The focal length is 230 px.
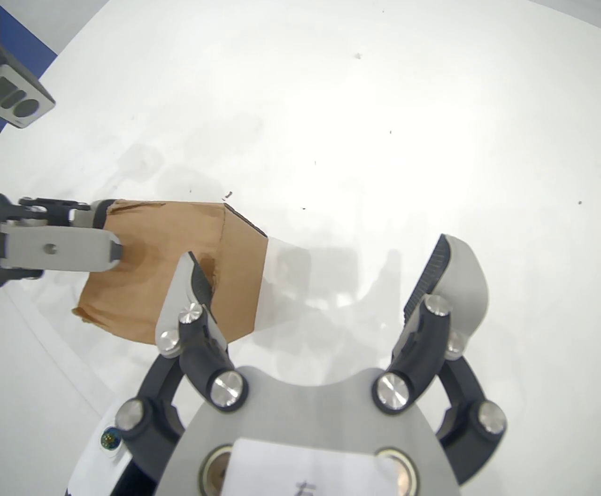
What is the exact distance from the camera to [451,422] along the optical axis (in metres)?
0.073

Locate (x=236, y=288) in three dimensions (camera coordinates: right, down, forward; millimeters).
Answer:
(-45, 28, 142)

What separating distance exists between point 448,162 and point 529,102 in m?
0.105

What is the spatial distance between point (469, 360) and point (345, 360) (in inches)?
3.38

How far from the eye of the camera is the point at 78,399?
186 mm

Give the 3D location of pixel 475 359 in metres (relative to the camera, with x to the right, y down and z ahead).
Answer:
(0.118, 0.080, 0.156)

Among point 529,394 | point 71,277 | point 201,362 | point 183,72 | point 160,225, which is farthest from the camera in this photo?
point 183,72

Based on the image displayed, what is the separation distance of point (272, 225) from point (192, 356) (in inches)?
5.59

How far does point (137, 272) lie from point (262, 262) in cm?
8.8

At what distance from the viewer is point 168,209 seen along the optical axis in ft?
0.411

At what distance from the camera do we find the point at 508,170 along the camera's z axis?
186 mm

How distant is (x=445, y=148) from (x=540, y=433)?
8.88 inches

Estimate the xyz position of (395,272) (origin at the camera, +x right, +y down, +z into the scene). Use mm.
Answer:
(69, 22, 178)

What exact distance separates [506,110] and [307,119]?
0.612 ft

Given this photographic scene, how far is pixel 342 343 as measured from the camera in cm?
17.1

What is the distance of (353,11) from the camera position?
0.853 ft

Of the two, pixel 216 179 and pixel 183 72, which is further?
pixel 183 72

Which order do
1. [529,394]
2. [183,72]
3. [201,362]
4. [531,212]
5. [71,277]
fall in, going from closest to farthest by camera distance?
1. [201,362]
2. [529,394]
3. [531,212]
4. [71,277]
5. [183,72]

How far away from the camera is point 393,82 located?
0.739 feet

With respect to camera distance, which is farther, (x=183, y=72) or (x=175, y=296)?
(x=183, y=72)

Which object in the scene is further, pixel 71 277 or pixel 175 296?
pixel 71 277

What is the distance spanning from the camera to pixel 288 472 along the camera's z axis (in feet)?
0.143

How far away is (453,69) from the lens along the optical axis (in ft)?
0.723
